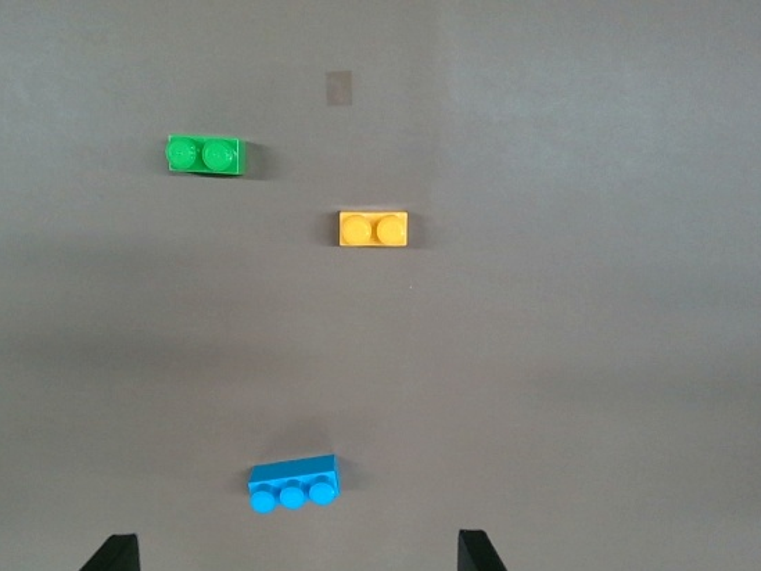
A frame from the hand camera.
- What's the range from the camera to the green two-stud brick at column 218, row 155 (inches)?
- 18.3 inches
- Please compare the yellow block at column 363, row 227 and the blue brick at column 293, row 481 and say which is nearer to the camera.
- The yellow block
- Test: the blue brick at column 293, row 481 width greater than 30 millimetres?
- Yes
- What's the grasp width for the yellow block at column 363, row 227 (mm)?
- 32 millimetres
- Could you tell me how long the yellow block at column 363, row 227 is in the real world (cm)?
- 6.0 centimetres
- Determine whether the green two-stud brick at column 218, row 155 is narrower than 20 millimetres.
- No
